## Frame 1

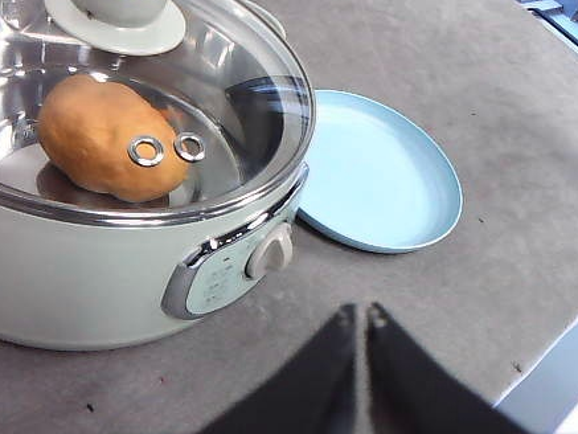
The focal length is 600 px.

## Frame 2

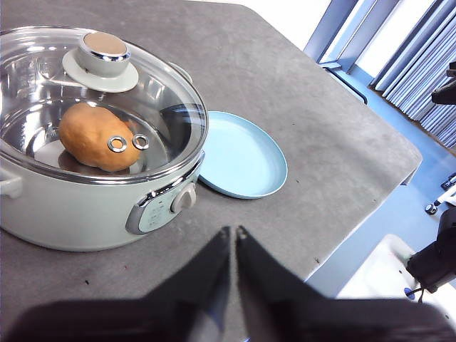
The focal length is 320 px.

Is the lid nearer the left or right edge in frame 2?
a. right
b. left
b. left
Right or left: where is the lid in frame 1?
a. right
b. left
b. left
